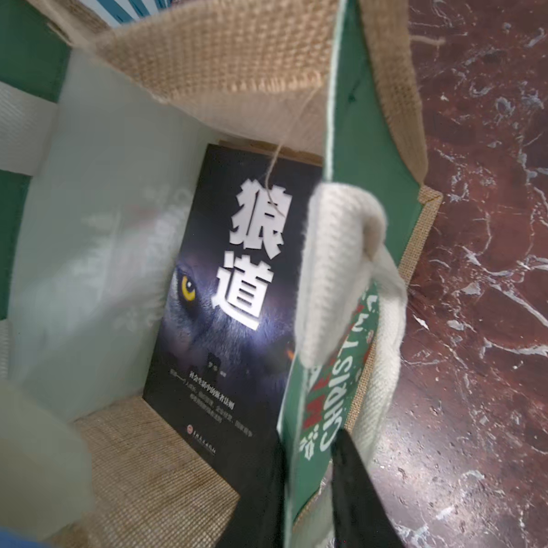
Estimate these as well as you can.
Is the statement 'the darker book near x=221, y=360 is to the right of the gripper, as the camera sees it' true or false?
false

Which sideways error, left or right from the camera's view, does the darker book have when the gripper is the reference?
left

